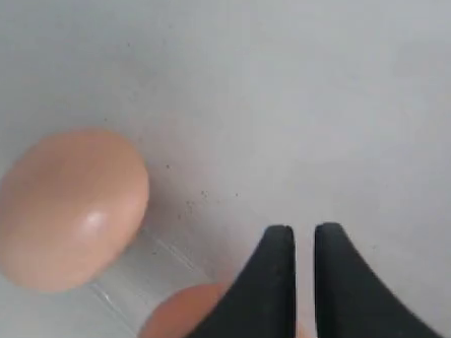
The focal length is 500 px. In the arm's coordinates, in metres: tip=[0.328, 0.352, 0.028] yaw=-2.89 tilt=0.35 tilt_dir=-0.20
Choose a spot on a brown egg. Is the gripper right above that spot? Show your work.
Brown egg: pixel (69, 203)
Where the gripper would land: (342, 201)
Offset right in the picture: about -0.073 m
Offset up in the picture: about 0.003 m
Picture right, in the arm's axes = (cos(yaw), sin(yaw)) = (cos(-2.89), sin(-2.89)) = (-0.969, -0.249)
Picture up, in the arm's axes = (-sin(yaw), cos(yaw)) = (0.249, -0.969)
Move = offset right * picture right + offset up * picture up = -0.073 * (-0.969, -0.249) + 0.003 * (0.249, -0.969) = (0.071, 0.015) m
Goal = tip + move = (0.328, 0.352) + (0.071, 0.015) = (0.399, 0.367) m
Distance to move = sqrt(0.071^2 + 0.015^2) = 0.073 m
Lined up (within 0.02 m)? 0.073 >= 0.02, so no
